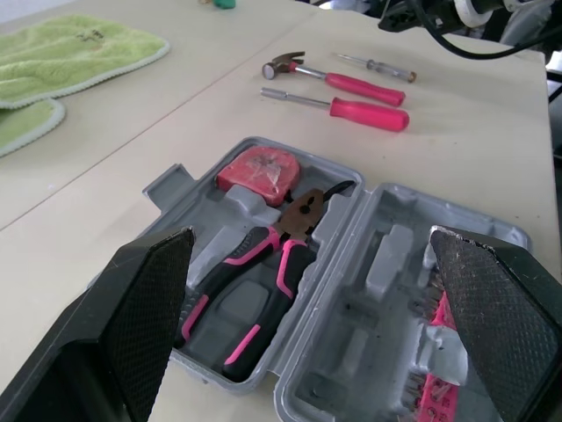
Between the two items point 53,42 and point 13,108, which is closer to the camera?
point 13,108

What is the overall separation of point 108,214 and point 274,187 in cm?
13.2

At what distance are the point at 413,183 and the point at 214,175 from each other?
7.08 inches

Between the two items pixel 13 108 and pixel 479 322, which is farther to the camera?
pixel 13 108

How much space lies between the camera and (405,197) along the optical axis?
28.0 centimetres

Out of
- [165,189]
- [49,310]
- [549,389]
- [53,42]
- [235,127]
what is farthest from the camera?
[53,42]

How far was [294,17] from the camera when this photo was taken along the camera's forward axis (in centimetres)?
62.2

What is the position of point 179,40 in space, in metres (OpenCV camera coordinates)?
(-0.157, -0.262, 0.526)

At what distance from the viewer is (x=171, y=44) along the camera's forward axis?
0.514 metres

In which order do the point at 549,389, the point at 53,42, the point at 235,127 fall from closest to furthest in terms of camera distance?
the point at 549,389, the point at 235,127, the point at 53,42

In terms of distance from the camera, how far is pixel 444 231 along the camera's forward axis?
9.5cm

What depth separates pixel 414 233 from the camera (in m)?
0.265

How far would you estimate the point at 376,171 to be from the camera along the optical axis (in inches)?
12.96

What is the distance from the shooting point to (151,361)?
0.232ft

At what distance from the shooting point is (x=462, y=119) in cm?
40.1

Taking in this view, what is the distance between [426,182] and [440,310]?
0.472 feet

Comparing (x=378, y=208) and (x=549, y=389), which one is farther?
(x=378, y=208)

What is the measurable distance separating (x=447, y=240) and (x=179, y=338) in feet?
0.519

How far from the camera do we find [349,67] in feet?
1.578

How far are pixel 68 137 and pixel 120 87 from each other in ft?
0.353

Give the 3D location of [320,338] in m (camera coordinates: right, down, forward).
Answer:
(0.022, 0.074, 0.201)

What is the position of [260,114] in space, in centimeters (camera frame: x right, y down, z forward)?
(-2.4, -10.8, 38.8)

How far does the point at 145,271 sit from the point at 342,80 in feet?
1.362
